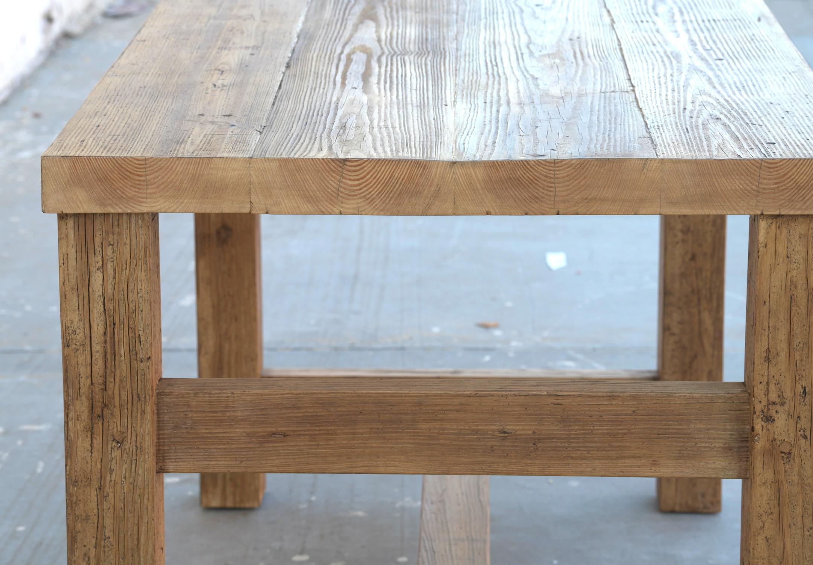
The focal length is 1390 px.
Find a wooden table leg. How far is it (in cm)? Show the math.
Position in the image: (692, 330)
Endpoints: (687, 510), (692, 215)
Apparent size = √((692 − 687)² + (510 − 215)²) = 295 px
True size ≈ 47.2 cm
Depth = focal length × true size / apparent size = 1390 × 47.2 / 295 = 222.4 cm
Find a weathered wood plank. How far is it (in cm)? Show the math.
Position in the image: (454, 426)
Endpoints: (162, 426), (747, 430)
Apparent size = √((747 − 162)² + (430 − 426)²) = 585 px
True size ≈ 66.7 cm
Depth = focal length × true size / apparent size = 1390 × 66.7 / 585 = 158.5 cm
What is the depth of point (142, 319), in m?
1.55
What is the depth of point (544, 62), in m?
1.71
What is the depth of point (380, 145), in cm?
150.2
